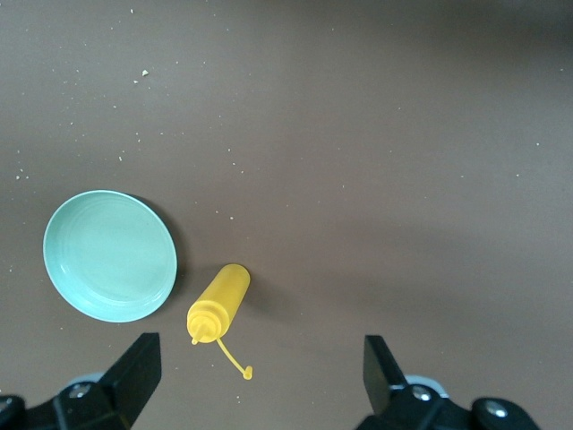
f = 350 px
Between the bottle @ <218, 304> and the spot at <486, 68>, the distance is 44.0 cm.
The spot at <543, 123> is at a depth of 44.6 cm.
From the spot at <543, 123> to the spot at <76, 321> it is 73.5 cm.
